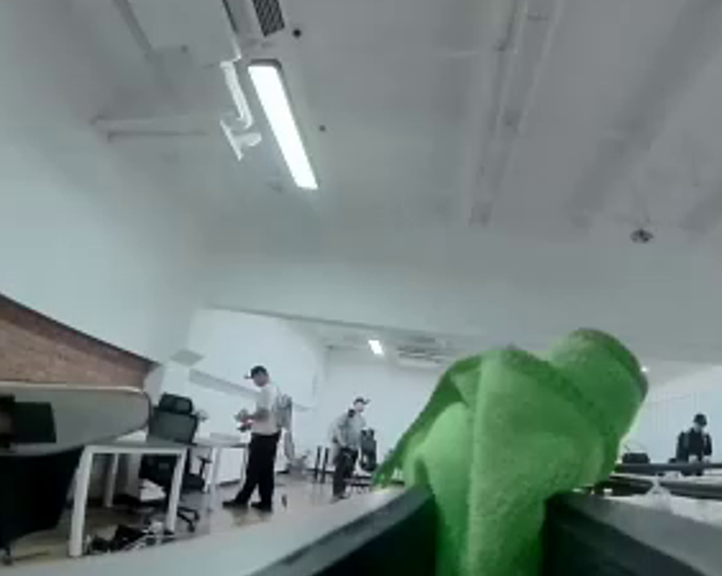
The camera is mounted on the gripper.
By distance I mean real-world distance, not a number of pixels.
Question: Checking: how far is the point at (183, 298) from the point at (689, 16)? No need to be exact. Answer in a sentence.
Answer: The distance of the point at (183, 298) from the point at (689, 16) is about 490 centimeters.

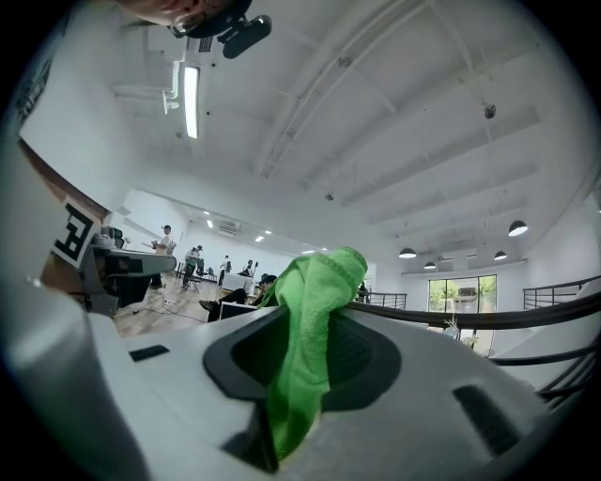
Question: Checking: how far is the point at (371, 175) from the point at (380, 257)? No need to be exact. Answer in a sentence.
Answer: The distance of the point at (371, 175) from the point at (380, 257) is about 342 centimeters.

